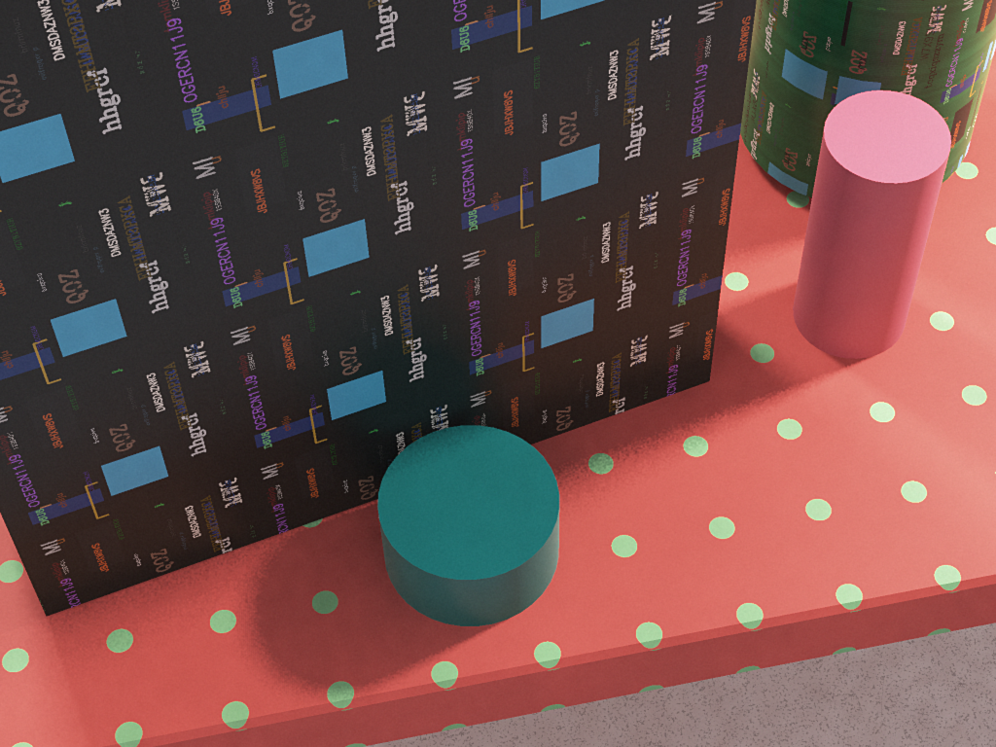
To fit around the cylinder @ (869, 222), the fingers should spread 3.5 centimetres.
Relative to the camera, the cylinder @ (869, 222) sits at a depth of 54.3 centimetres.
